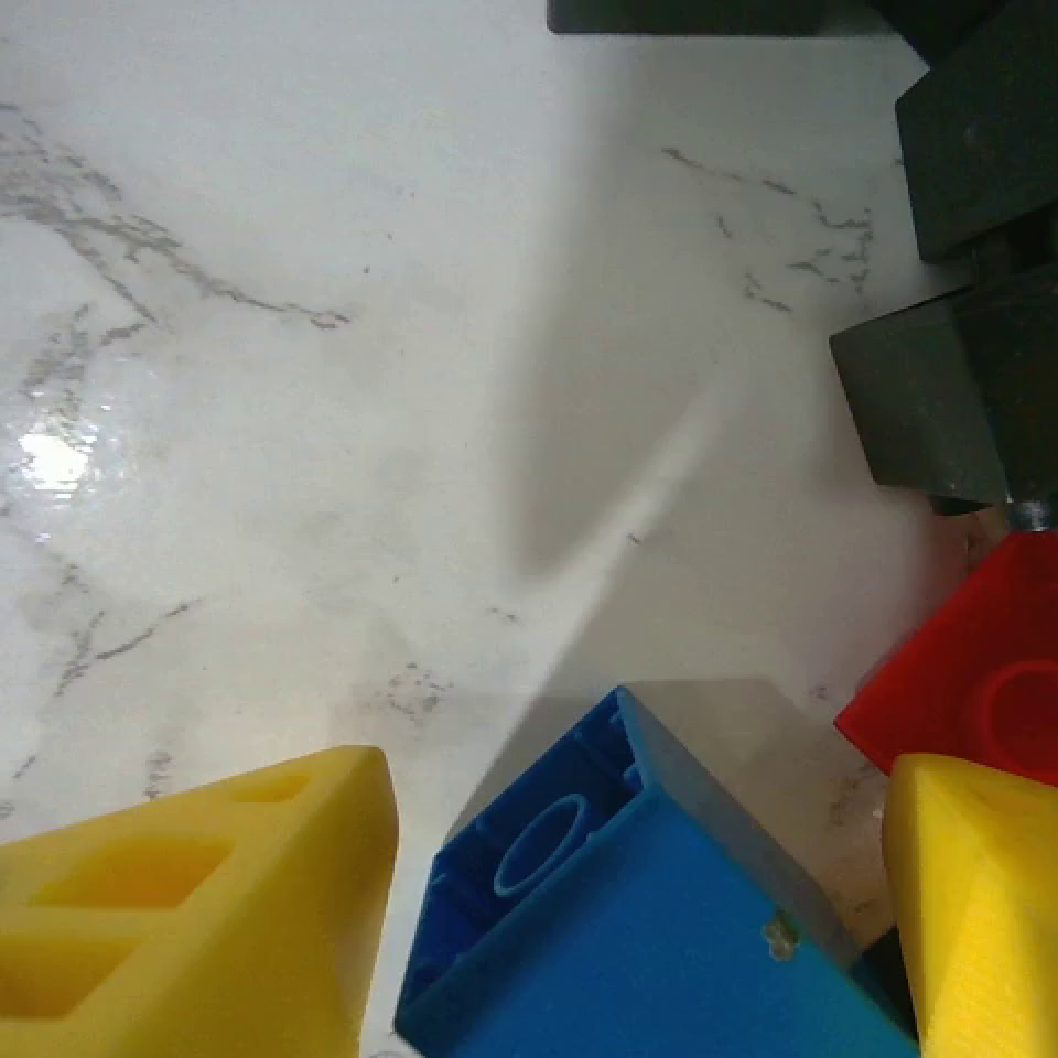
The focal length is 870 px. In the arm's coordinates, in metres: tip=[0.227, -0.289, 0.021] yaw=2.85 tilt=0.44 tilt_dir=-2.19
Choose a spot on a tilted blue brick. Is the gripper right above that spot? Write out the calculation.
Tilted blue brick: pixel (591, 935)
Where the gripper would land: (640, 794)
Gap right in the picture ≈ -0.007 m
Gap up in the picture ≈ -0.004 m
Picture right, in the arm's axes = (cos(yaw), sin(yaw)) = (cos(2.85), sin(2.85)) = (-0.958, 0.287)
Picture up, in the arm's axes = (-sin(yaw), cos(yaw)) = (-0.287, -0.958)
Move = gap right × picture right + gap up × picture up = -0.007 × (-0.958, 0.287) + (-0.004) × (-0.287, -0.958) = (0.008, 0.002) m
New position = tip + move = (0.227, -0.289) + (0.008, 0.002) = (0.235, -0.287) m
Length of the move = √(0.008² + 0.002²) = 0.008 m
Lined up (within 0.02 m)? 0.008 < 0.02, so yes
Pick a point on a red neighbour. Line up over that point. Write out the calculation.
Red neighbour: pixel (1054, 704)
Where the gripper would land: (640, 794)
Gap right in the picture ≈ 0.046 m
Gap up in the picture ≈ 0.011 m
Picture right, in the arm's axes = (cos(yaw), sin(yaw)) = (cos(2.85), sin(2.85)) = (-0.958, 0.287)
Picture up, in the arm's axes = (-sin(yaw), cos(yaw)) = (-0.287, -0.958)
Move = gap right × picture right + gap up × picture up = 0.046 × (-0.958, 0.287) + 0.011 × (-0.287, -0.958) = (-0.047, 0.003) m
New position = tip + move = (0.227, -0.289) + (-0.047, 0.003) = (0.180, -0.286) m
Length of the move = √((-0.047)² + 0.003²) = 0.047 m
Lined up before moving (within 0.02 m)? 0.047 ≥ 0.02, so no
